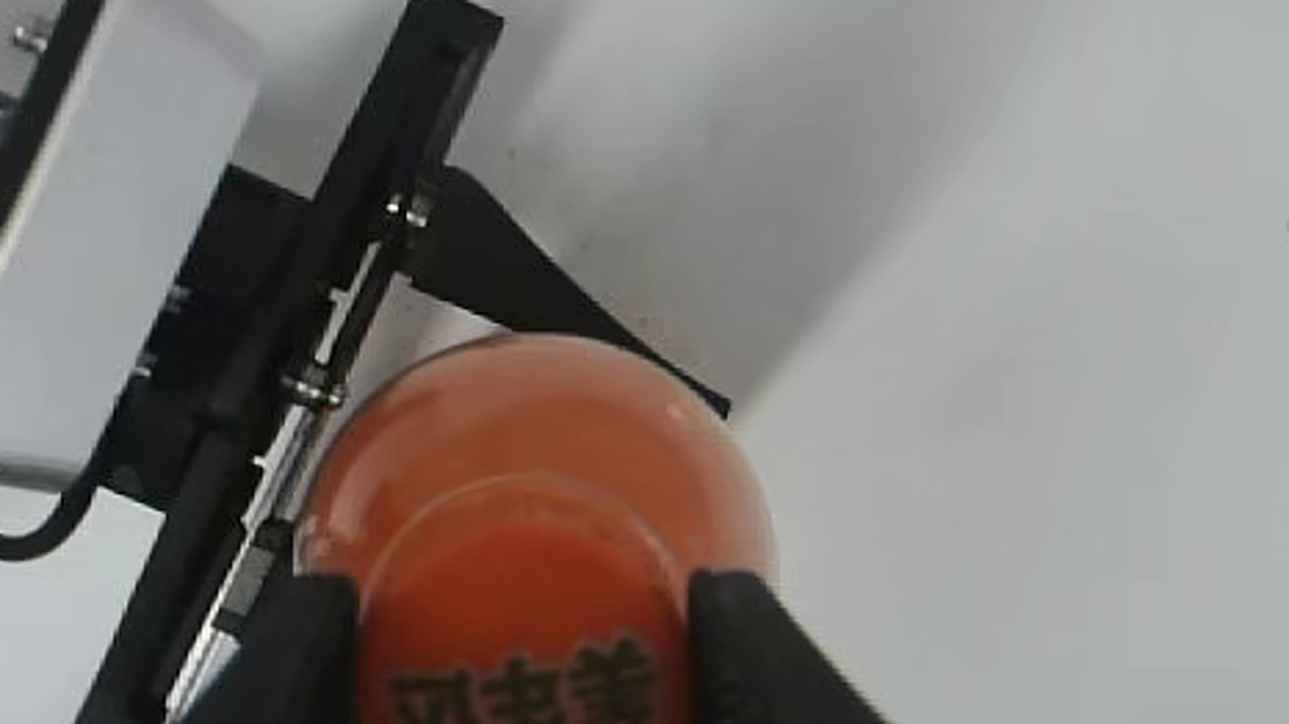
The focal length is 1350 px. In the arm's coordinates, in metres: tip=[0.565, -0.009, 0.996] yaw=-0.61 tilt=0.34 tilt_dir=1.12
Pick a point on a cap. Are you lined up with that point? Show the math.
Cap: at (521, 711)
Where the gripper would land: (527, 680)
Offset right in the image ≈ 0.000 m
Offset up in the image ≈ 0.000 m
Image right, in the arm's axes = (cos(yaw), sin(yaw)) = (cos(-0.61), sin(-0.61)) = (0.820, -0.573)
Image up, in the arm's axes = (-sin(yaw), cos(yaw)) = (0.573, 0.820)
Move = offset right · image right + offset up · image up = 0.000 · (0.820, -0.573) + 0.000 · (0.573, 0.820) = (0.000, 0.000) m
Target = tip + move = (0.565, -0.009) + (0.000, 0.000) = (0.565, -0.009) m
Length of the move = √(0.000² + 0.000²) = 0.000 m
Lined up (within 0.02 m)? 0.000 < 0.02, so yes
